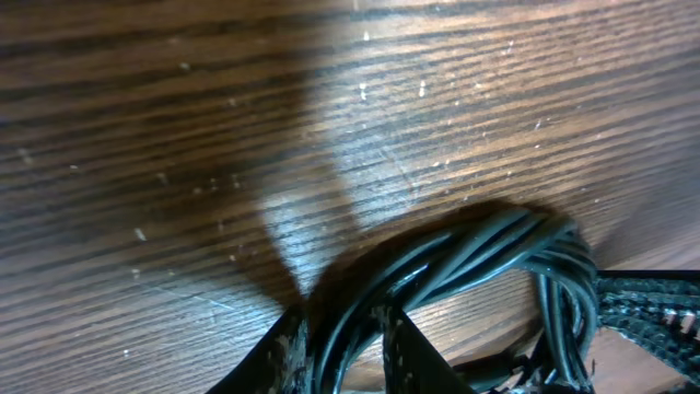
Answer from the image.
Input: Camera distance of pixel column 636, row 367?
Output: The depth is 8.9 inches.
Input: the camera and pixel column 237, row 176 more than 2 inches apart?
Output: yep
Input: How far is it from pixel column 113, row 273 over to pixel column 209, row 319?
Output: Approximately 1.0 inches.
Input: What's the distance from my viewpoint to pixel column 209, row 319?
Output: About 3.6 inches from the camera.
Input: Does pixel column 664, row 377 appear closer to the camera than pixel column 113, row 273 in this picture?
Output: nope
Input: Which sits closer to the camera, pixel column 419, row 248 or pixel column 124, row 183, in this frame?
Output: Pixel column 124, row 183 is in front.
